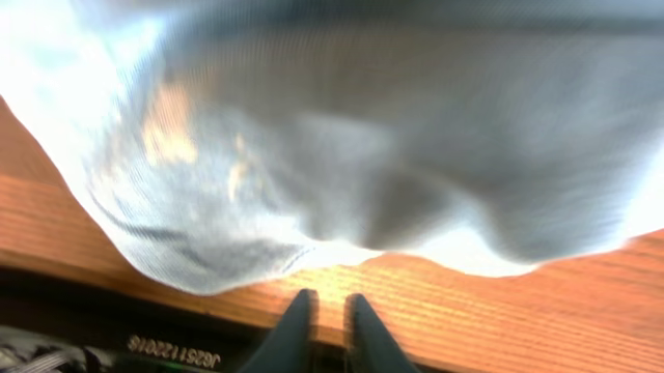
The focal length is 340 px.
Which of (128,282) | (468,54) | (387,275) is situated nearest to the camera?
(468,54)

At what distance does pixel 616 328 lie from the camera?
5.52 inches

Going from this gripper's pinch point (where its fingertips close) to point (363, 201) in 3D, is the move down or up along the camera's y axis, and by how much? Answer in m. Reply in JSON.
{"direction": "up", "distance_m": 0.030}

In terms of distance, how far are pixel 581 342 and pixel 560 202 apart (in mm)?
103

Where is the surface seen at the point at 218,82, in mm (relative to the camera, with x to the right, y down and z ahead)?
(-28, -25, 81)

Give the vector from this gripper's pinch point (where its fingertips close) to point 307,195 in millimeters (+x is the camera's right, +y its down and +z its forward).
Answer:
(-7, -31, 6)

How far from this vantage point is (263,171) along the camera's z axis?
0.097 metres

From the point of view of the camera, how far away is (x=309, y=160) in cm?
9.4

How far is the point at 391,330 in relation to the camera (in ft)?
0.556

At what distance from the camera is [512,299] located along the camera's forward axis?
13.6 centimetres

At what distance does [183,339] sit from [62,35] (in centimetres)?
14.9

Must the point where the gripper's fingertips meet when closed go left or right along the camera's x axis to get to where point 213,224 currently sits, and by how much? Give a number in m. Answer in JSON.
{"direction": "left", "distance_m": 0.038}

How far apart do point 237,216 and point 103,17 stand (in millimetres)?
61

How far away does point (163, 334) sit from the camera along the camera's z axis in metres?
0.171

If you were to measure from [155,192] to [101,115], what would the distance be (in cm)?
2.5

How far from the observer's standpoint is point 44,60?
8.2 centimetres

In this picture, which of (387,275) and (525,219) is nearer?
(525,219)

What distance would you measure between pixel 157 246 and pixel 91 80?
5.4 cm

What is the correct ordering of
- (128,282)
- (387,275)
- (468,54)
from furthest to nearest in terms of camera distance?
1. (128,282)
2. (387,275)
3. (468,54)

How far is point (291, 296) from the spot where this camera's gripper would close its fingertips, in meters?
0.070

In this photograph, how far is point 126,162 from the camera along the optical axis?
0.097 m

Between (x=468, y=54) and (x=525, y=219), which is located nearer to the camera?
(x=468, y=54)

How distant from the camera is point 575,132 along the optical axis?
0.080 m

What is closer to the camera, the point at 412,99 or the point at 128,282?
the point at 412,99

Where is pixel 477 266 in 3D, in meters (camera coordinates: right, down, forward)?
(0.050, 0.027, 0.115)

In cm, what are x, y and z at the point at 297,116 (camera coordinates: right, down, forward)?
(-0.9, -1.8, 8.5)
